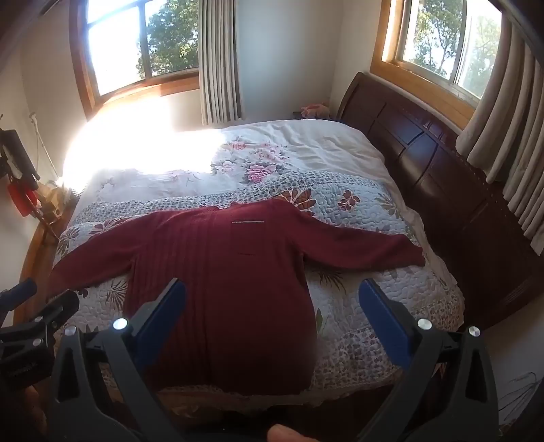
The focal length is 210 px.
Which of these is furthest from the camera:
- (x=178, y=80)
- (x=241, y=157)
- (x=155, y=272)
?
(x=178, y=80)

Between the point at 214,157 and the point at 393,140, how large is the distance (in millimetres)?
1087

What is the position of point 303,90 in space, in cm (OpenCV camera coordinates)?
(31.4, -137.1, 183.3)

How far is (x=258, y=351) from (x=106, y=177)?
4.753 feet

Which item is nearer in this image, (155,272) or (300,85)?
(155,272)

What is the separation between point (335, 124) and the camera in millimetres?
1199

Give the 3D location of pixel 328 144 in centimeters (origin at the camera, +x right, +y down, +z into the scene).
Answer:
(31.7, -45.5, 112.1)

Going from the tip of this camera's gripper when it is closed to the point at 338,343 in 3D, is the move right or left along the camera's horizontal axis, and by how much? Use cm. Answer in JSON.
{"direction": "right", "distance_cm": 16.4}

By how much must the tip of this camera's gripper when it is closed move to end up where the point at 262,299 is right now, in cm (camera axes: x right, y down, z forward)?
(-2.4, 12.8, 30.6)

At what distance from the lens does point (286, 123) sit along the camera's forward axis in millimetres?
1316

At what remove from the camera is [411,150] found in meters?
0.92

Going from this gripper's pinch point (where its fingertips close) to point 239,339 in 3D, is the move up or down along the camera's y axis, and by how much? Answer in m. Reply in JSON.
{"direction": "down", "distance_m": 0.201}

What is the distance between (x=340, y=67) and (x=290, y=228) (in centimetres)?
194.9

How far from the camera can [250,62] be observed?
4.903 ft

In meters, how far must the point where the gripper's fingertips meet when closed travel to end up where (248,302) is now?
0.33

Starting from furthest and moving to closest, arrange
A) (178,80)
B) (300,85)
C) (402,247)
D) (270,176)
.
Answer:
(300,85), (178,80), (270,176), (402,247)

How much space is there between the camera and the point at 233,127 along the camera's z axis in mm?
1396

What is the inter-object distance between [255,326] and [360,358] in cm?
29.2

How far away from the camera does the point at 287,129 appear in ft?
4.19

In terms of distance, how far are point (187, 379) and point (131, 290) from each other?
0.26 metres

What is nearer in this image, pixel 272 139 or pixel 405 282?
pixel 405 282

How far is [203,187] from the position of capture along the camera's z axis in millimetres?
975

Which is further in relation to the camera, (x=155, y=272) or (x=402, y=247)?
(x=402, y=247)

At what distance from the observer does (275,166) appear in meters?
1.04

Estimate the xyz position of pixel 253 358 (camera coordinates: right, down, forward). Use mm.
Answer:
(-41, 282, 369)

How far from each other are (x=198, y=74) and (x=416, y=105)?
5.543 feet

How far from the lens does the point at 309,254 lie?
21.06 inches
